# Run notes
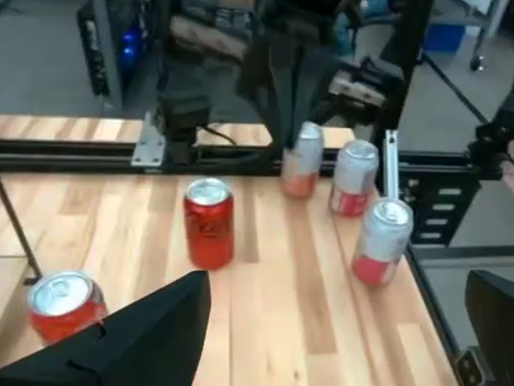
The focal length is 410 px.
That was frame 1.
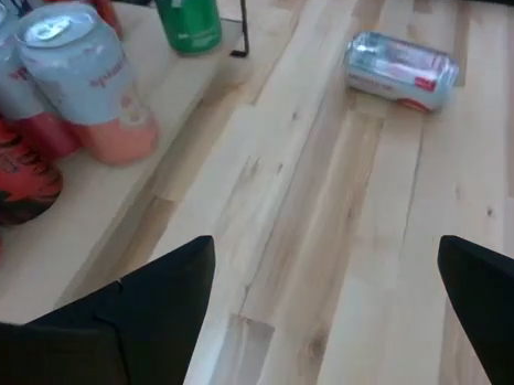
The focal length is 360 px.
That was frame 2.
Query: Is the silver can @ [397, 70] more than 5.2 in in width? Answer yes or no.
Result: no
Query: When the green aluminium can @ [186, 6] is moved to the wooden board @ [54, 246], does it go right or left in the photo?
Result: left
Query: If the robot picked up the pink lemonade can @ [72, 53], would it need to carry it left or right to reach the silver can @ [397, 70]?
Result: right
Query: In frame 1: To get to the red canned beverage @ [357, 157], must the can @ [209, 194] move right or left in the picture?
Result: right
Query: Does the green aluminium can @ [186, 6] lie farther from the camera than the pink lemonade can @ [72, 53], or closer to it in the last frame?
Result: farther
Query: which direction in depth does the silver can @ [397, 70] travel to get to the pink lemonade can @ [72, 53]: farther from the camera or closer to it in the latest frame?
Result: closer
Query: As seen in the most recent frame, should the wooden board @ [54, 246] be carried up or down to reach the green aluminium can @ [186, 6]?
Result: up
